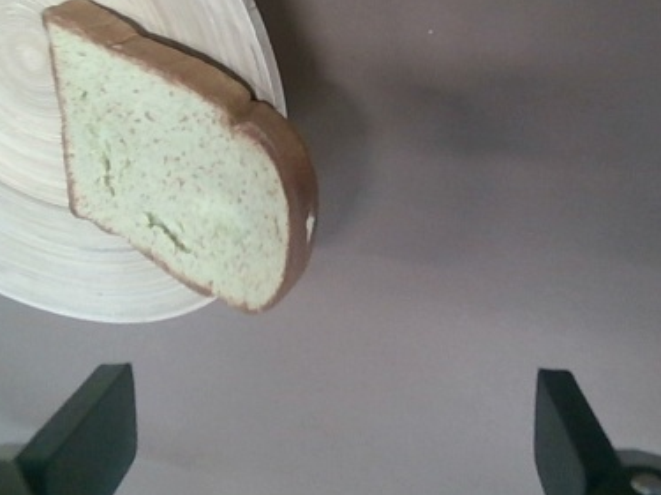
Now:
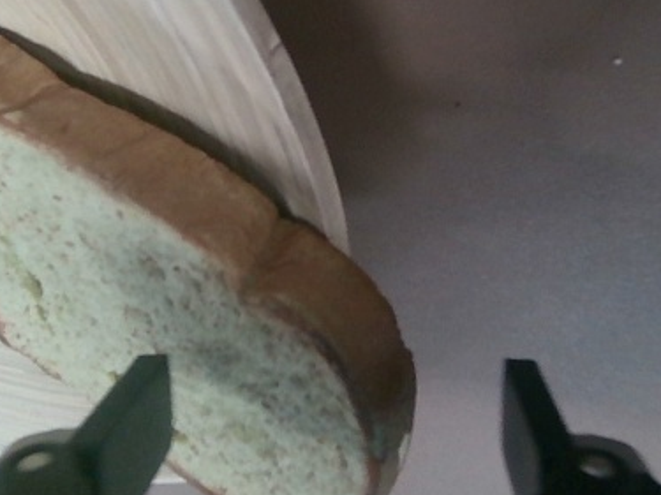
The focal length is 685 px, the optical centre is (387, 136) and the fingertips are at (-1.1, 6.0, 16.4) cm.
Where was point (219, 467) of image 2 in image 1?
[209, 264]
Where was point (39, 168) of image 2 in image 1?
[128, 74]
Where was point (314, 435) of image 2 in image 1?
[263, 214]
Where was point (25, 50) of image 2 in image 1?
[120, 18]
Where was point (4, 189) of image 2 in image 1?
[102, 92]
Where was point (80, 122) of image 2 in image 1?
[152, 50]
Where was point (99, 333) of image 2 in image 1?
[145, 182]
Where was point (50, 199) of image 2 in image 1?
[131, 93]
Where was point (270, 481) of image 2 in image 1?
[239, 261]
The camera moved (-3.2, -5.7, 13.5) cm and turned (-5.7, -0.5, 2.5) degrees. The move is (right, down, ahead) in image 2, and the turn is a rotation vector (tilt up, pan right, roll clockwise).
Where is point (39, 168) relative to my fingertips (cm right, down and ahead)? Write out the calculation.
In image 1: (128, 74)
Lens distortion: small
With the camera's turn undone = (128, 74) rotated by (5.7, 0.5, -2.5) degrees = (127, 16)
Disparity in y = 16 − 168 = -152 px
Pixels from centre = 16 − 136 = -120 px
Depth = (focal length × move down − pixels from centre × move ahead) ÷ disparity = (685 × (-5.7) − (-120) × 13.5) ÷ (-152) = (-3904.5 − (-1620)) ÷ (-152) = -2284.5 ÷ (-152) = 15.0 cm
Right of the camera = (x − centre x) × depth ÷ focal length = (39 − 387) × 15.0 ÷ 685 = -7.6 cm
Down from the camera = (y − centre y) × depth ÷ focal length = (168 − 136) × 15.0 ÷ 685 = 0.7 cm
From the fingertips = (right, down, depth) − fingertips = (-7.6, 0.7, 15.0) − (-1.1, 6.0, 16.4) = (-6.5, -5.3, -1.4) cm
If I closed now, would that point be between the fingertips? no
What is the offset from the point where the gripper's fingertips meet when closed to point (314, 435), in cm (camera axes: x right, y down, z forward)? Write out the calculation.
In image 1: (263, 214)
Lens distortion: small
With the camera's turn undone = (263, 214) rotated by (5.7, 0.5, -2.5) degrees = (272, 151)
Disparity in y = 151 − 435 = -284 px
Pixels from centre = 151 − 136 = 15 px
Depth = (focal length × move down − pixels from centre × move ahead) ÷ disparity = (685 × (-5.7) − 15 × 13.5) ÷ (-284) = (-3904.5 − 202.5) ÷ (-284) = -4107 ÷ (-284) = 14.5 cm
Right of the camera = (x − centre x) × depth ÷ focal length = (314 − 387) × 14.5 ÷ 685 = -1.5 cm
Down from the camera = (y − centre y) × depth ÷ focal length = (435 − 136) × 14.5 ÷ 685 = 6.3 cm
From the fingertips = (right, down, depth) − fingertips = (-1.5, 6.3, 14.5) − (-1.1, 6.0, 16.4) = (-0.4, 0.3, -1.9) cm
If I closed now, would that point be between the fingertips? yes
